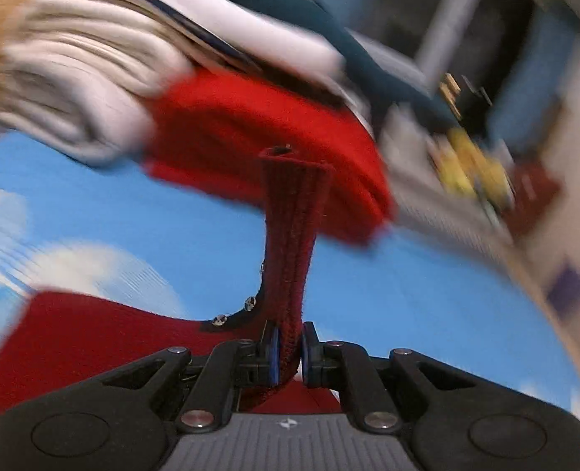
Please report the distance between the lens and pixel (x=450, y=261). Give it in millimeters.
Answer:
Close to 924 millimeters.
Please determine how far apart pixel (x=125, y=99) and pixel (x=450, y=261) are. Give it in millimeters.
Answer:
Straight line: 1033 millimeters.
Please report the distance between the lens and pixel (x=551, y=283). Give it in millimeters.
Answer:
1101 millimeters, roughly.
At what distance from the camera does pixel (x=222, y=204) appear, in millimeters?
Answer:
I'd estimate 667 millimeters.
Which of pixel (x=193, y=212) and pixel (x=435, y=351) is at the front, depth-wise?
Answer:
The nearer one is pixel (x=435, y=351).
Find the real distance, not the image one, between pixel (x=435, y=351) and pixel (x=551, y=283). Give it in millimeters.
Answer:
Best guess: 1157 millimeters.
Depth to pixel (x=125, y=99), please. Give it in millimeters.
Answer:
I'd say 567 millimeters.
